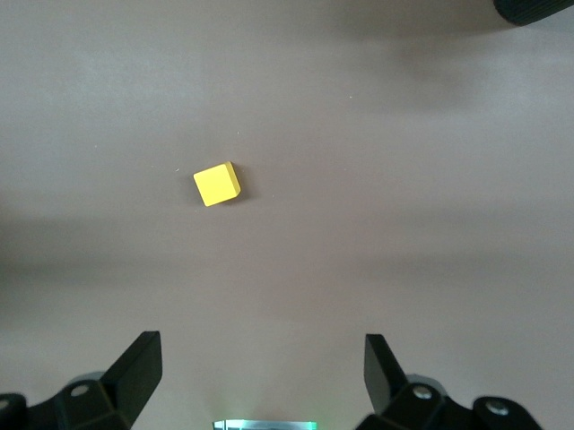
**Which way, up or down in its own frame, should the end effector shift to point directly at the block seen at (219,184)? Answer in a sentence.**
For pointing at the block seen at (219,184), the required vertical shift in the gripper's own frame is up.

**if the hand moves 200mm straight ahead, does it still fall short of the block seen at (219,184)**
Yes

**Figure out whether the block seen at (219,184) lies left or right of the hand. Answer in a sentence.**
The side of the gripper that the block seen at (219,184) is on is the left.

